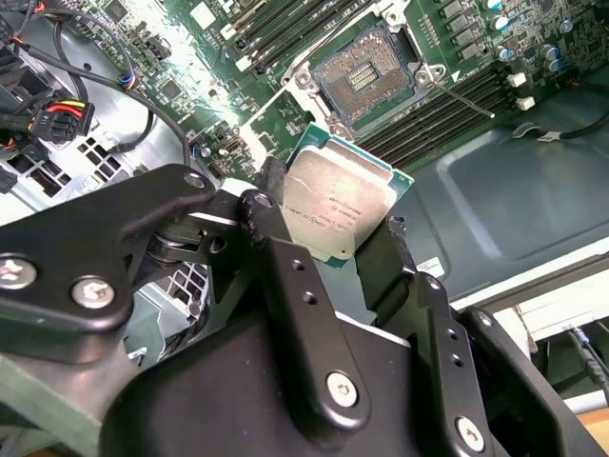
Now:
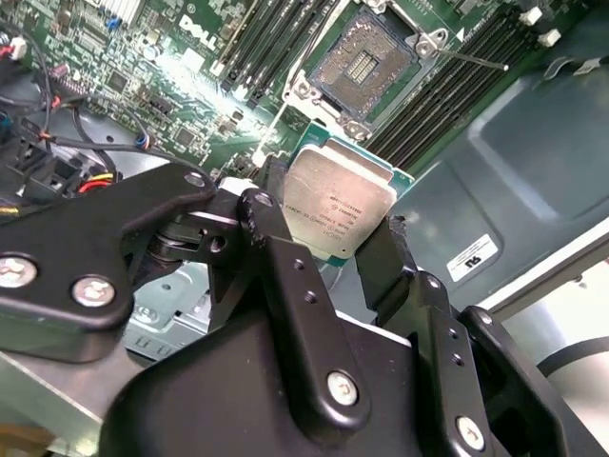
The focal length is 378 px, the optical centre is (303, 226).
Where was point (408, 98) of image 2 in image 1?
[395, 118]
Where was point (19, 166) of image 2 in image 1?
out of view
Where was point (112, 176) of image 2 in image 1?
[84, 106]
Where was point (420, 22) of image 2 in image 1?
[425, 52]
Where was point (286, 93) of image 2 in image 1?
[286, 78]
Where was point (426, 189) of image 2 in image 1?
hidden
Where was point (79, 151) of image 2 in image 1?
[49, 69]
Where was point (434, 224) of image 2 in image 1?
hidden
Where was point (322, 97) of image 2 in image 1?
[318, 92]
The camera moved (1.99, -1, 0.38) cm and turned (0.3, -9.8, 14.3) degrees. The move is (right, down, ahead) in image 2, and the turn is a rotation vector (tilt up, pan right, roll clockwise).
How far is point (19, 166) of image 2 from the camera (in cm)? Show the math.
In image 1: out of view, so can't triangulate
Depth ≈ 22.8 cm
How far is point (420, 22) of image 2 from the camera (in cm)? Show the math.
In image 1: (425, 52)
Lens distortion: small
Without the rotation = (425, 52) rotated by (-0.3, 9.8, -14.3) degrees = (449, 9)
Parallax in x = 449 - 420 = 29 px
Pixels from centre = 449 - 303 = 146 px
Depth = (focal length · move right - pixels from centre · move ahead) / parallax = (378 · 1.99 - 146 · 0.38) / 29 = (752.22 - 55.48) / 29 = 696.74 / 29 = 24.0 cm
